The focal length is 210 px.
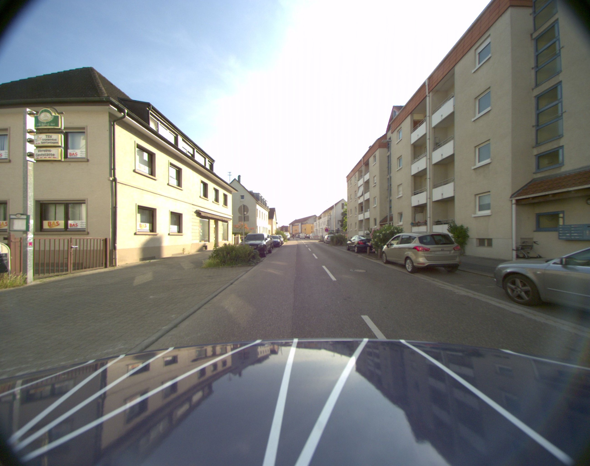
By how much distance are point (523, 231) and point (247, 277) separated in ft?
42.2

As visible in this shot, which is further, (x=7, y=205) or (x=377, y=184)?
(x=377, y=184)

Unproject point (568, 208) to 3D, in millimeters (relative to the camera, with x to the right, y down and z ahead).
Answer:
(11198, -1102, 8536)

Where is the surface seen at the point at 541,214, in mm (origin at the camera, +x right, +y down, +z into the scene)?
(11210, -971, 9471)

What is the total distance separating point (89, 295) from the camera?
5636mm

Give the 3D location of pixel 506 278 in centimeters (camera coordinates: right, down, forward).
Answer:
(463, 95, 456)

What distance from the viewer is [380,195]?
25.6m

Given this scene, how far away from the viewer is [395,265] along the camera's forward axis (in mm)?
9118

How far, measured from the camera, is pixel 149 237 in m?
11.4

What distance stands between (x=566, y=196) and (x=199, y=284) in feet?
44.9

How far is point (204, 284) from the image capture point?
7053 mm

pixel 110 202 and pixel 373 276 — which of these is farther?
pixel 110 202

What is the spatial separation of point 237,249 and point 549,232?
50.2 ft

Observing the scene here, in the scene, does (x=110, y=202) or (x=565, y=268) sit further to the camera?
(x=110, y=202)

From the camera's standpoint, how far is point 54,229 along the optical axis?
9274 millimetres

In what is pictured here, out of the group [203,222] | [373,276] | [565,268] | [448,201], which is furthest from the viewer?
[203,222]

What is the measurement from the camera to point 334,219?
69.7 meters

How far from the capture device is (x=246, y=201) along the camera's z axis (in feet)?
130

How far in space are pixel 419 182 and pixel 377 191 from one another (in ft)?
25.3

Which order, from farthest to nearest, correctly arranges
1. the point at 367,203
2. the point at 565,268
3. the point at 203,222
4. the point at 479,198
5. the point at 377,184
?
1. the point at 367,203
2. the point at 377,184
3. the point at 203,222
4. the point at 479,198
5. the point at 565,268

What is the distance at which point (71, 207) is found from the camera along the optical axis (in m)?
9.53

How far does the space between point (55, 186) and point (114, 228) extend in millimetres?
3063

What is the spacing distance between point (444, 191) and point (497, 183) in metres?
3.73
